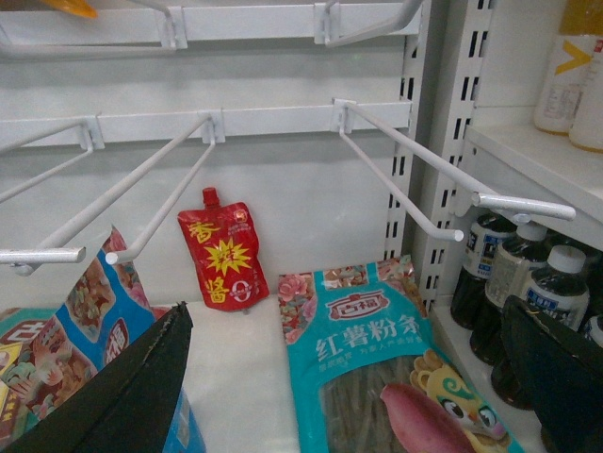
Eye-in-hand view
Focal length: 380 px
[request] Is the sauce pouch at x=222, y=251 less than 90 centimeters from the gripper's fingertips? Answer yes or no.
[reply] yes
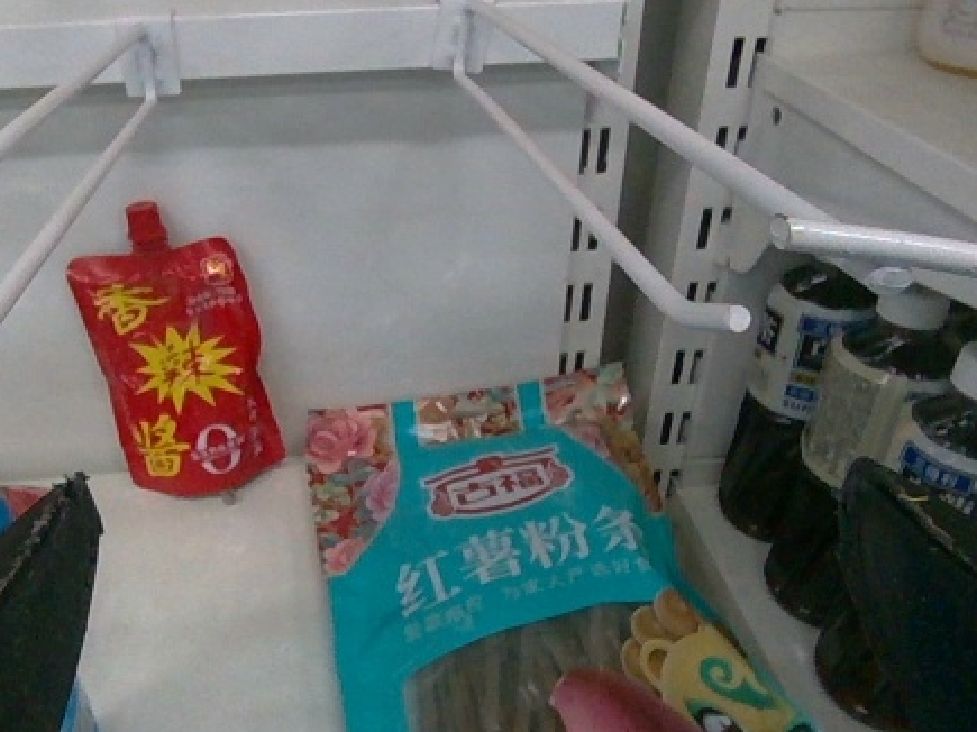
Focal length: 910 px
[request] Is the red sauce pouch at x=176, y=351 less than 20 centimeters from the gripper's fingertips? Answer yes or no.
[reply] no
